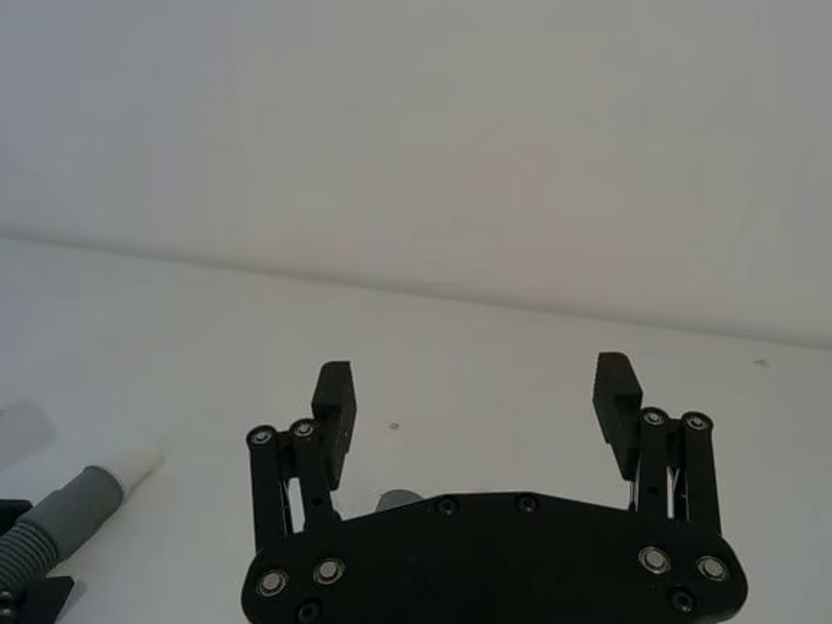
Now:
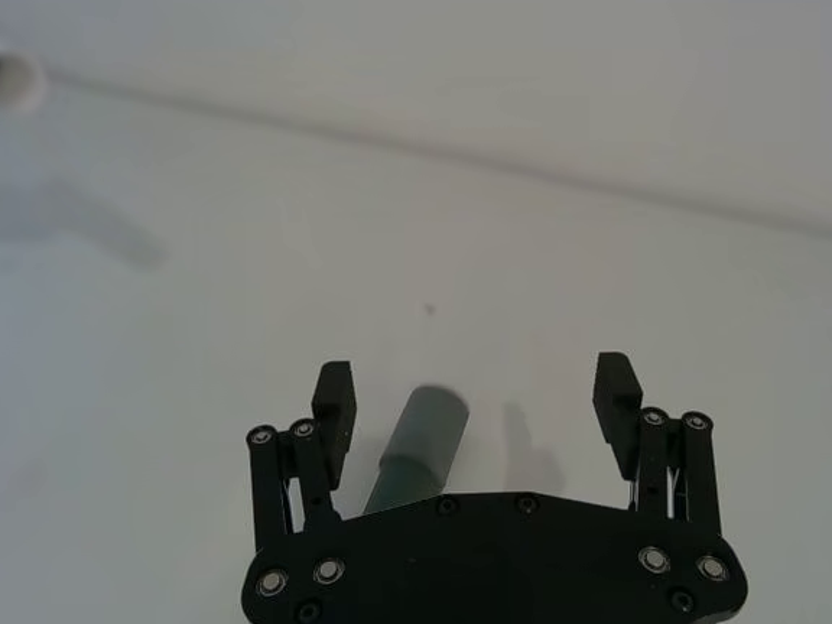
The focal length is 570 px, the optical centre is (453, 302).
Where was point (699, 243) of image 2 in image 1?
[624, 350]
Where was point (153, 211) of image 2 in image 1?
[130, 349]
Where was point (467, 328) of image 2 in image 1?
[423, 439]
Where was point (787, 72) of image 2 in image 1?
[673, 208]
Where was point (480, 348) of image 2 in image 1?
[436, 457]
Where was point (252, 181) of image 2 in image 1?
[223, 317]
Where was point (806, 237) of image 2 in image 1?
[714, 340]
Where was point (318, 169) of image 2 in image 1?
[284, 304]
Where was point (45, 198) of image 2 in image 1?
[26, 343]
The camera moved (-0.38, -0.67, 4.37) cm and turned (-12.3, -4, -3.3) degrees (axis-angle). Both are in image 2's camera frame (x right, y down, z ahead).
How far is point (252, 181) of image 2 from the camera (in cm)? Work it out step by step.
Same point in image 1: (223, 317)
Lens distortion: small
Without the rotation = (223, 317) rotated by (12.3, 4, 3.3) degrees = (267, 182)
Parallax in x = 267 - 252 = 15 px
Pixels from centre = 267 - 453 = -186 px
Depth = (focal length * move right - pixels from centre * move ahead) / parallax = (570 * (-0.38) - (-186) * 4.37) / 15 = (-216.6 - (-812.82)) / 15 = 596.22 / 15 = 39.7 cm
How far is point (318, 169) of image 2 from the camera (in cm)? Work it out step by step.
Same point in image 1: (284, 304)
Lens distortion: small
Without the rotation = (284, 304) rotated by (12.3, 4, 3.3) degrees = (327, 172)
Parallax in x = 327 - 318 = 9 px, too small to triangulate
Depth by eye: about 41.8 cm
